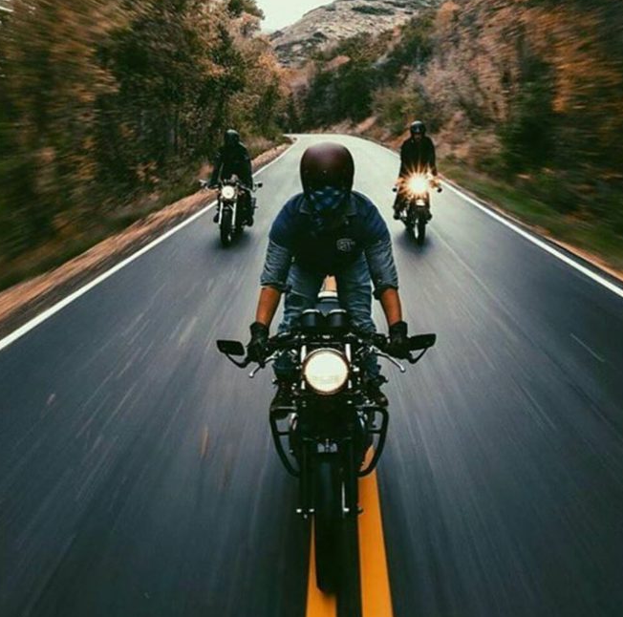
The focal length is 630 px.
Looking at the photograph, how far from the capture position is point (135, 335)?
22.4ft

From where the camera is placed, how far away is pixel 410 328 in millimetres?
7092

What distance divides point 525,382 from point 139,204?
1382 cm

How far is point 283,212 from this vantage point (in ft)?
12.0

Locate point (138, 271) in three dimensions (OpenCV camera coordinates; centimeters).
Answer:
(-263, -56, 958)

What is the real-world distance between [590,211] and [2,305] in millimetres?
11489

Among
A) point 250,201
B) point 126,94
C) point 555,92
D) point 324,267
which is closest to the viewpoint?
point 324,267

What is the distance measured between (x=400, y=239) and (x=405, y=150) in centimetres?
161

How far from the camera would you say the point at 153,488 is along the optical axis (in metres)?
4.03

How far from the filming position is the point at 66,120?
43.8ft

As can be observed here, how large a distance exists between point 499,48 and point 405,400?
24.5 metres

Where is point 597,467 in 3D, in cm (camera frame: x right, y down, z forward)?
(191, 106, 421)

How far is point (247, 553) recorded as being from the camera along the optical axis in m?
3.41

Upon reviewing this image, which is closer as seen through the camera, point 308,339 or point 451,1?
point 308,339

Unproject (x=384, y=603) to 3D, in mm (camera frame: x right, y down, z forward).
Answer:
(353, 1422, 3060)

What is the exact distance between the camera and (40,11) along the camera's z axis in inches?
454

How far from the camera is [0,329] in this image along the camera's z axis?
715cm

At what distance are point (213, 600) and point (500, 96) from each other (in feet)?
89.7

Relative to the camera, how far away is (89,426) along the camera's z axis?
15.9 ft

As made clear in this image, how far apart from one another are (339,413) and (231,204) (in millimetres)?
8808

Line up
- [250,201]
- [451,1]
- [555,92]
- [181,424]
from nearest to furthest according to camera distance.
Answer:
[181,424] → [250,201] → [555,92] → [451,1]

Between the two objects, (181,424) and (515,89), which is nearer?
(181,424)
